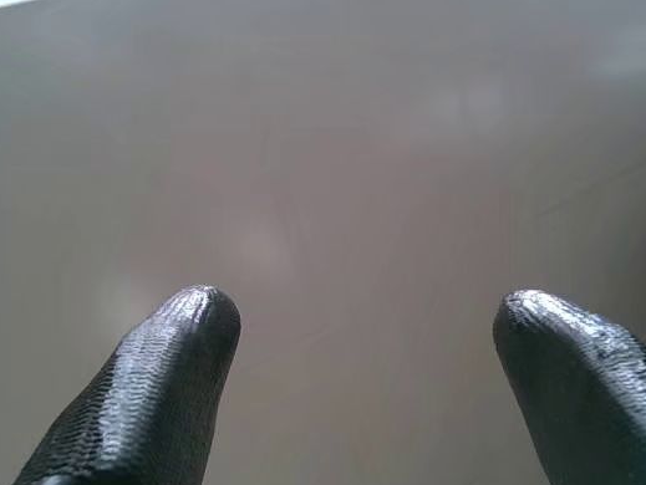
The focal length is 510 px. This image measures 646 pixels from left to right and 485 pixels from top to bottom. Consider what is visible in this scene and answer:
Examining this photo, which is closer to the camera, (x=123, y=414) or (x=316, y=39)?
(x=123, y=414)

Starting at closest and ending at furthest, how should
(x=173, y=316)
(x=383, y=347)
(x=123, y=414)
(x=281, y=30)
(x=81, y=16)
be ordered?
1. (x=123, y=414)
2. (x=173, y=316)
3. (x=81, y=16)
4. (x=281, y=30)
5. (x=383, y=347)

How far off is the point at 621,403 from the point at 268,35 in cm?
29.7

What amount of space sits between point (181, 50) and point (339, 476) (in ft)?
1.19

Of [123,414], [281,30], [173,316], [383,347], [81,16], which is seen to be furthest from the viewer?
[383,347]

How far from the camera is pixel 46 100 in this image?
0.27 meters

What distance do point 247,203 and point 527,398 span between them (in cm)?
26.7

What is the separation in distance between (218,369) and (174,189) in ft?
0.80

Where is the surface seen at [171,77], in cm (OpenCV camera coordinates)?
(-8.8, -9.5, 29.5)

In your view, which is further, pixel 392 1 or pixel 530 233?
pixel 530 233

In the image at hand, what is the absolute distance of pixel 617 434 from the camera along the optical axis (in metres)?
0.06

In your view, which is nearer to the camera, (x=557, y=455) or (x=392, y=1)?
(x=557, y=455)

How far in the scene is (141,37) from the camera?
28.3 cm

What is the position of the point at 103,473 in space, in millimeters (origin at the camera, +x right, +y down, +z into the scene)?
(-24, 26, 56)

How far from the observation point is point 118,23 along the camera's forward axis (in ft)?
0.91

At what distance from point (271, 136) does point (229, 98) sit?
0.04 meters

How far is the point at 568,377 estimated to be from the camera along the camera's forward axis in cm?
7.5

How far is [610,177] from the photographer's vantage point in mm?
478

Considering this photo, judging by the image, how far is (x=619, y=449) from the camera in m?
0.06

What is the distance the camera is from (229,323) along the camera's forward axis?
95mm

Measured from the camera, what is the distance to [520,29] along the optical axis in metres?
0.39

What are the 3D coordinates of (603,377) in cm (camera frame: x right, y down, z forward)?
(3.8, 1.9, 6.8)
